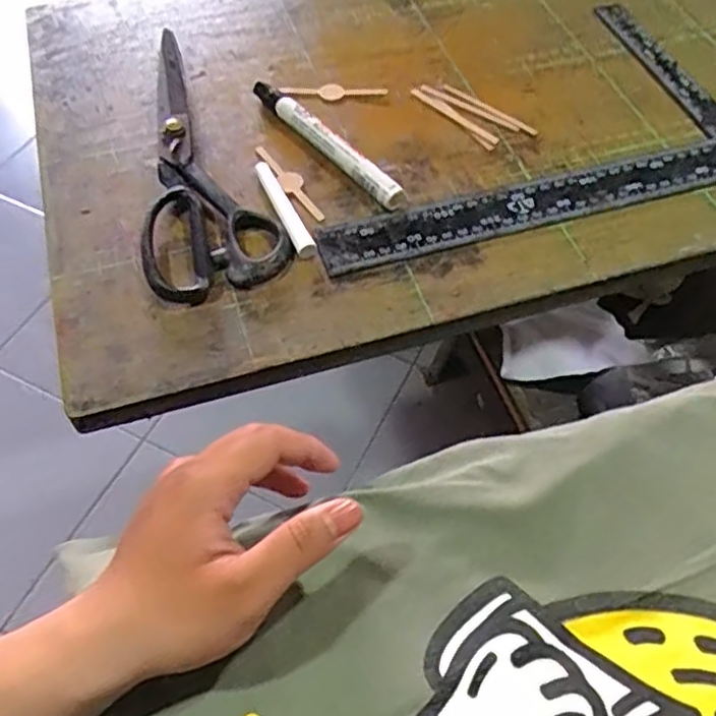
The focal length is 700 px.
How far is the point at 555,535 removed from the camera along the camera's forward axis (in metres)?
0.314

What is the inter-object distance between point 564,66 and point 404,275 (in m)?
0.249

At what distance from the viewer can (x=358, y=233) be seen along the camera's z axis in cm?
43.1

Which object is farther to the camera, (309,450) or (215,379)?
(215,379)

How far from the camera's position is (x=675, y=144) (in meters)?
0.483

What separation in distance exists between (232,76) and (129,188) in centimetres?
14.1

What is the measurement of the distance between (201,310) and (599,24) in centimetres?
41.3

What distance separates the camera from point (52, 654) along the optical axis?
25.0cm

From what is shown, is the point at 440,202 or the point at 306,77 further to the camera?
the point at 306,77

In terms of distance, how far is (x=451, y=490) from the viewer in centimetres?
32.5

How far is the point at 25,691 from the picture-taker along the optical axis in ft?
0.805

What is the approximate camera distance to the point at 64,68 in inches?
21.16

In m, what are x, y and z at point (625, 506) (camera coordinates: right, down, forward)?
(0.123, 0.069, 0.320)

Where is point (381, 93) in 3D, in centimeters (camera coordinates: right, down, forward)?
(1.8, -19.7, 51.9)

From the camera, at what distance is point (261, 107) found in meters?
0.505

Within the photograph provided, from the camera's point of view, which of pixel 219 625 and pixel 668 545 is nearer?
pixel 219 625

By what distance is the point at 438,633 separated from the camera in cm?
29.5

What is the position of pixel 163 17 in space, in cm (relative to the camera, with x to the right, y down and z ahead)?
(-15.9, -27.7, 56.8)

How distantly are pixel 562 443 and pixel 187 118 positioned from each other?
0.332 m

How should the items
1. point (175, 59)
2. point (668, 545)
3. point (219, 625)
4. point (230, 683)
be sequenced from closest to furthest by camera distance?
point (219, 625)
point (230, 683)
point (668, 545)
point (175, 59)

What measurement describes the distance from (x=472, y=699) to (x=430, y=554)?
0.060 m

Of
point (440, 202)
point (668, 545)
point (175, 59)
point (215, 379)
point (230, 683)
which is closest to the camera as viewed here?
point (230, 683)

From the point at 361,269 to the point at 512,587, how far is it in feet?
0.658
